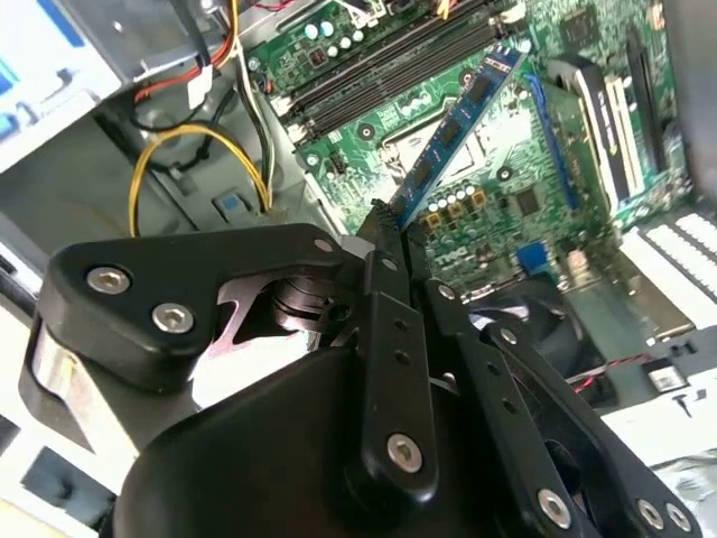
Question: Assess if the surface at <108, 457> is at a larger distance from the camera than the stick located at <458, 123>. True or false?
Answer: false

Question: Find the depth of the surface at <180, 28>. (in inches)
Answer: 8.1 inches

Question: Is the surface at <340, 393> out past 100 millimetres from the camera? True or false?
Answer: false

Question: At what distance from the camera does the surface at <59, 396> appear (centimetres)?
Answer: 7.7 centimetres

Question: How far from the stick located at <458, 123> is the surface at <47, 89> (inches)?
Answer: 5.7 inches

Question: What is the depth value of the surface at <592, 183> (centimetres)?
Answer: 26.3 centimetres

